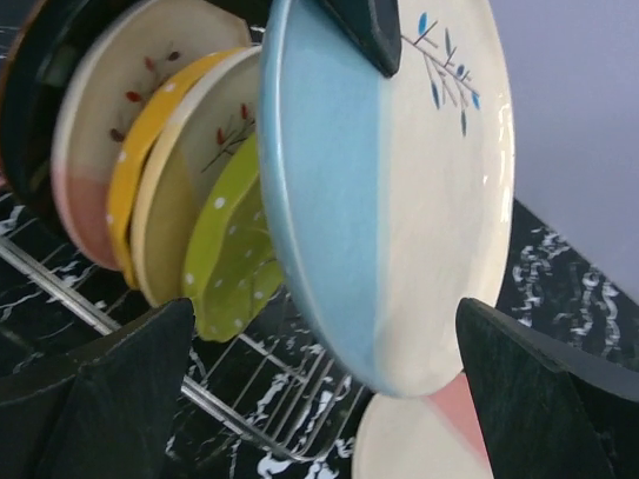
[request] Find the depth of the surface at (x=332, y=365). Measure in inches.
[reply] 17.1 inches or so.
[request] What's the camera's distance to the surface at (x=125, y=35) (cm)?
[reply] I'd estimate 25.8 centimeters.
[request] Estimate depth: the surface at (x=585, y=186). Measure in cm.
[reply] About 63.4 centimeters.
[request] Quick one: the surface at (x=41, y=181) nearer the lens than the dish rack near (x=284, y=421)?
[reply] Yes
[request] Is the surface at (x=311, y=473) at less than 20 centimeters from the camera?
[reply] No
